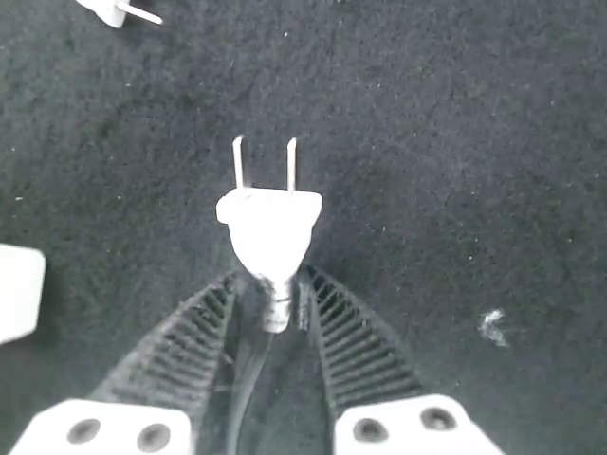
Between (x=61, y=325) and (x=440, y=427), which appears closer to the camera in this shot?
(x=440, y=427)

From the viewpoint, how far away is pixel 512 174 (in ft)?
0.48

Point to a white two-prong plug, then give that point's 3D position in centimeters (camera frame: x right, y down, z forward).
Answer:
(268, 224), at (-0.7, 0.1, 10.0)

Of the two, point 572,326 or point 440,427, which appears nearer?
point 440,427

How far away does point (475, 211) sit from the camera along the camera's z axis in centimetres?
14.8

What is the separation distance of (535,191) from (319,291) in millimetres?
88

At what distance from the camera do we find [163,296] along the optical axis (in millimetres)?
153

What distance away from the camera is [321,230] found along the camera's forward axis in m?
0.15

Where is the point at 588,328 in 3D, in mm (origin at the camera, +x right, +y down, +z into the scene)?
(103, 38, 153)

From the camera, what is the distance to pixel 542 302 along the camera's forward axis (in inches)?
5.99

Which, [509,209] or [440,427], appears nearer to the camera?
[440,427]

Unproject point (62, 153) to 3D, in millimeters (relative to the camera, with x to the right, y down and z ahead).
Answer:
(-80, -23, 146)

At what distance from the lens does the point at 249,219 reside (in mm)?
101

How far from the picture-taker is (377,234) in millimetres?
150

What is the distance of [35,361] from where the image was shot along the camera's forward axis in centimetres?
15.6

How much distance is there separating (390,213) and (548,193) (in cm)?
5.4

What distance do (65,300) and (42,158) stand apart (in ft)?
0.16

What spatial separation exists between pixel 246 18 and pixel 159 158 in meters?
0.05
